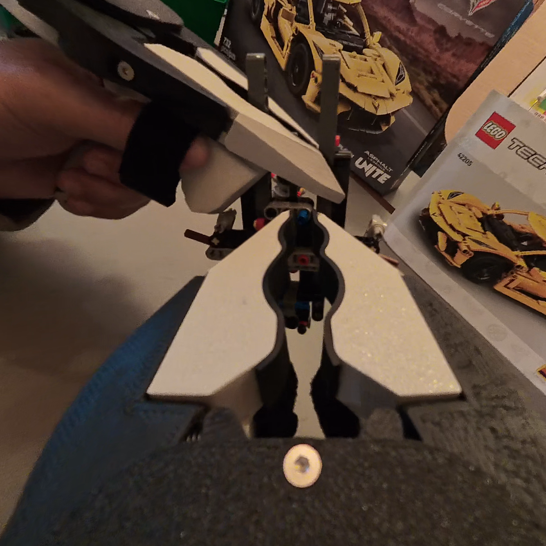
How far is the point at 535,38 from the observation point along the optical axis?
10.78 inches

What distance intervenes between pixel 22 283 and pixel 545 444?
0.880 ft

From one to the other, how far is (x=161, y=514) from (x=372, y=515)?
30 millimetres

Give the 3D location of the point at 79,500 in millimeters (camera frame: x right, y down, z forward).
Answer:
(-29, 35, 56)

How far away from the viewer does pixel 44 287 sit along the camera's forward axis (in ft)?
0.742

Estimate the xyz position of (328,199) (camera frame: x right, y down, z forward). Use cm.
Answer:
(2.9, -3.8, 15.1)

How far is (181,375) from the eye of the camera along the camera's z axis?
0.072 metres

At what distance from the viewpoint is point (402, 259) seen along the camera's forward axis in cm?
37.2

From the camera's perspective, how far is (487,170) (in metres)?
0.278

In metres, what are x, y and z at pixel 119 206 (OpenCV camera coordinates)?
(-0.083, -0.039, 0.185)

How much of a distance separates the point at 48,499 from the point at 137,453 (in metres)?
0.013

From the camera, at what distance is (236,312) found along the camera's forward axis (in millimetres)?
86

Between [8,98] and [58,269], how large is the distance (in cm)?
13.2

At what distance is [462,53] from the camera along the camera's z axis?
0.313 meters

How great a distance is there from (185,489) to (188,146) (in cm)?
12.2

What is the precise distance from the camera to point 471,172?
11.33 inches

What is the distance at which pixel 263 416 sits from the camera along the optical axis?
0.711ft
